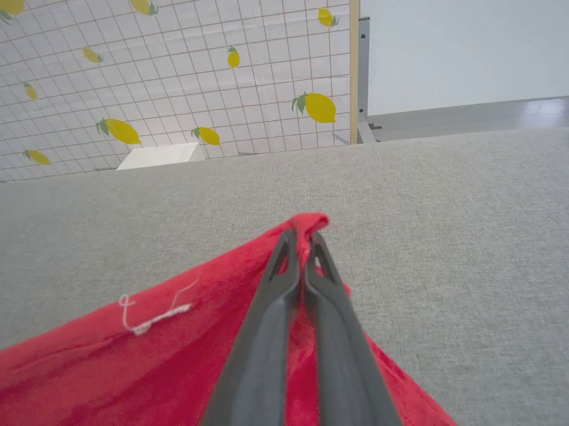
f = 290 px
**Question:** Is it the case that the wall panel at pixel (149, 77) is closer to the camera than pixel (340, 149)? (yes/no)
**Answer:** no

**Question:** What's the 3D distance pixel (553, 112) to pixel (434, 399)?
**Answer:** 126.0 cm

